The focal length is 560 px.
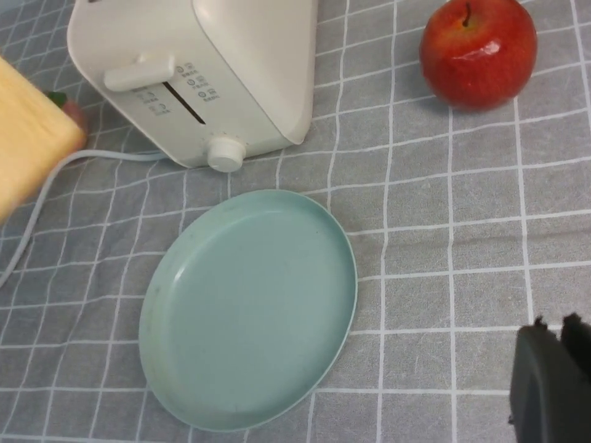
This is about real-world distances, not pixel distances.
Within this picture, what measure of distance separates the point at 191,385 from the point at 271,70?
0.806 ft

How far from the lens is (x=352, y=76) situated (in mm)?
504

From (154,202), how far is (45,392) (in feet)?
0.63

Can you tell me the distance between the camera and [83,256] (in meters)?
0.56

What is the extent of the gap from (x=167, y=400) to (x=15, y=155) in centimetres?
22.7

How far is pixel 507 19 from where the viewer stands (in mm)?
370

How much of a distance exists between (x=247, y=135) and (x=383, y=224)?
13.1cm

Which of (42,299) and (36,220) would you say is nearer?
(42,299)

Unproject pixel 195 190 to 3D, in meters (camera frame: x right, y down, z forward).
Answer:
(-0.092, -0.029, 0.525)

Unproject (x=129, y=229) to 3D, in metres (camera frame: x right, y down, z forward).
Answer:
(-0.157, 0.008, 0.546)

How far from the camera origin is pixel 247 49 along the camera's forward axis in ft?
1.29

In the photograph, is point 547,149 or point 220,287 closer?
point 547,149

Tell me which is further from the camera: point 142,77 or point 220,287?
point 220,287

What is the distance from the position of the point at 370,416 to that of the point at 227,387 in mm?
115

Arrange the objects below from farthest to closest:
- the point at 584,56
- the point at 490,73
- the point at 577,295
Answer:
1. the point at 584,56
2. the point at 490,73
3. the point at 577,295

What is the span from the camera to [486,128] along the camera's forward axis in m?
0.41

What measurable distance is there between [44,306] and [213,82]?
0.30 m

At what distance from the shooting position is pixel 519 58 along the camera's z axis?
371 mm

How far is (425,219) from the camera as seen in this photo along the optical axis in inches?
15.90

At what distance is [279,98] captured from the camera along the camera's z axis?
0.43 meters

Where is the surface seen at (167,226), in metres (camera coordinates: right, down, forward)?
(-0.117, 0.005, 0.523)

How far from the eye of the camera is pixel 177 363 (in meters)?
0.45

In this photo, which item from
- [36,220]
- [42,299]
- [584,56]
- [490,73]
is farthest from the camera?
[36,220]
